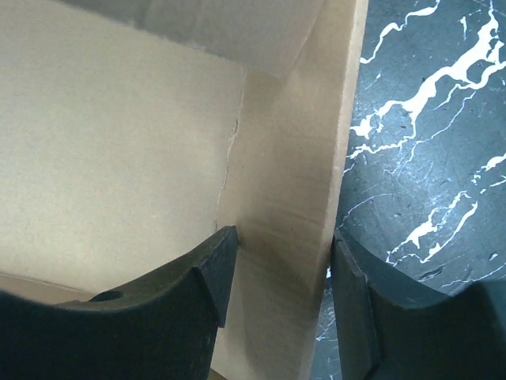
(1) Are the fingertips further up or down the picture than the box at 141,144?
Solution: The fingertips are further down in the picture.
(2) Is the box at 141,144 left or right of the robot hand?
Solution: Confirmed: left.
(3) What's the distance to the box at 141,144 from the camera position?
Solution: About 20.0 cm from the camera.
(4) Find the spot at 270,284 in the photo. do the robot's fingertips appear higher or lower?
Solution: The robot's fingertips are higher in the photo.
